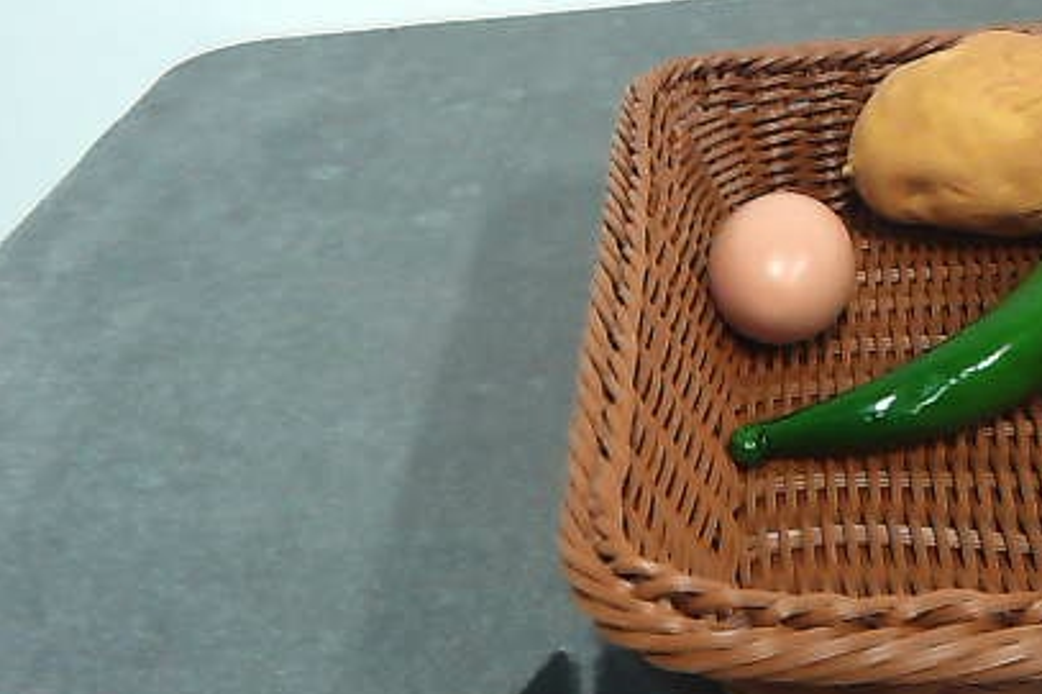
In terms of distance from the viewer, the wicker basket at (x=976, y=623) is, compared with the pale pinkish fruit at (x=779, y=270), closer.
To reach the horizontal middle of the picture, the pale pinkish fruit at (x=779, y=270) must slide left.
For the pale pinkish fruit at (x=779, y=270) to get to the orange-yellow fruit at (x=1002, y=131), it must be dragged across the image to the right.
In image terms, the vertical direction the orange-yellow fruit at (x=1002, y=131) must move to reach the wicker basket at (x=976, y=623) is down.
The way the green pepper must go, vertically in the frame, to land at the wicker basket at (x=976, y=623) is down.
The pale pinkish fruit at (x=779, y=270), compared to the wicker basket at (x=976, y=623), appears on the left side in the image.
